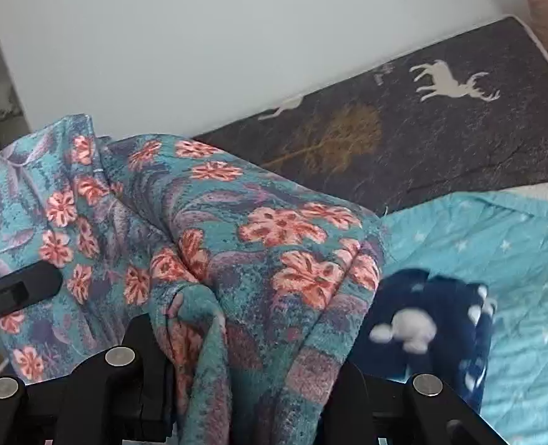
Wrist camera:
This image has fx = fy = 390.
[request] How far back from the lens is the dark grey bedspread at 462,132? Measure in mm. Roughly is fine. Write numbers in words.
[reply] Nine hundred fourteen millimetres
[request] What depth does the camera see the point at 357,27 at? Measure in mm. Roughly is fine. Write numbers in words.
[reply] One thousand one hundred forty-one millimetres
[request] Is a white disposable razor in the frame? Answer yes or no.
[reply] No
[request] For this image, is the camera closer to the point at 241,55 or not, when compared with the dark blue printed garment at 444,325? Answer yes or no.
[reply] No
